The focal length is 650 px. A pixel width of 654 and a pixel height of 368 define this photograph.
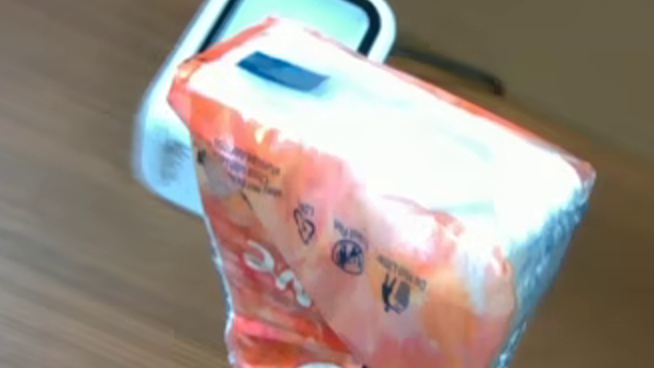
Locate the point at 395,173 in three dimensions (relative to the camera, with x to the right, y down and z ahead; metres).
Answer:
(0.008, -0.001, 0.076)

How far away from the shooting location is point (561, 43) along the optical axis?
0.387 m

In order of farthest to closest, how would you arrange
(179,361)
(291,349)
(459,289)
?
(179,361) > (291,349) > (459,289)

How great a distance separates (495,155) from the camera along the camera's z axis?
0.080 meters

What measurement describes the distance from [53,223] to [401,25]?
0.787 feet

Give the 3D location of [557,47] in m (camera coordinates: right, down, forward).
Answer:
(0.146, -0.087, 0.391)

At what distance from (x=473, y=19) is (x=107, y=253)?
0.822 ft

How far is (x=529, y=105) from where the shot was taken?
0.435 m

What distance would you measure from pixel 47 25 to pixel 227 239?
35.6cm

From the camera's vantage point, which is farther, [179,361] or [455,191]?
[179,361]

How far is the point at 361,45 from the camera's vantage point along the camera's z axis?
323 mm

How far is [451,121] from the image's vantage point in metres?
0.084

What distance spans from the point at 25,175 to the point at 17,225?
28 mm

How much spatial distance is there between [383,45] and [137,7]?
0.180m

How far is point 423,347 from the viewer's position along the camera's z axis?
0.247ft

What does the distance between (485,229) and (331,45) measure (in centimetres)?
3.7

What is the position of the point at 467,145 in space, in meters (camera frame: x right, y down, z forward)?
(0.018, -0.005, 0.081)

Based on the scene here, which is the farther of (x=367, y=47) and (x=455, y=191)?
(x=367, y=47)

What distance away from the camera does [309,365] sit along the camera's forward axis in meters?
0.105

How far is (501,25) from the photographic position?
1.300 feet

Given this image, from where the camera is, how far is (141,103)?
38.3cm

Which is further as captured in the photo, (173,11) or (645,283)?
(173,11)

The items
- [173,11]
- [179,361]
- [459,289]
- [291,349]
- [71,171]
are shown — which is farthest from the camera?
[173,11]
